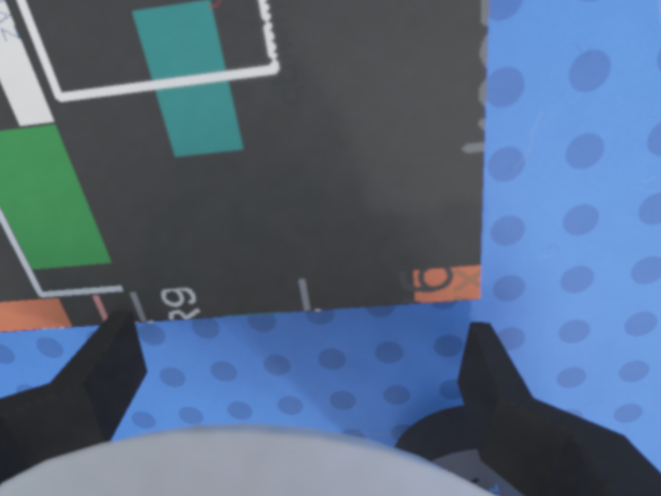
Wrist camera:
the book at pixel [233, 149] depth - 8.7 centimetres
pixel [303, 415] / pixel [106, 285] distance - 6.9 centimetres
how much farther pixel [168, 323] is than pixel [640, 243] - 2.0 centimetres
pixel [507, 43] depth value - 8.3 centimetres
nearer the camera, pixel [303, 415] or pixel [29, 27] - pixel [29, 27]
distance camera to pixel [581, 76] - 8.5 centimetres
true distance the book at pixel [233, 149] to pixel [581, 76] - 7.1 centimetres
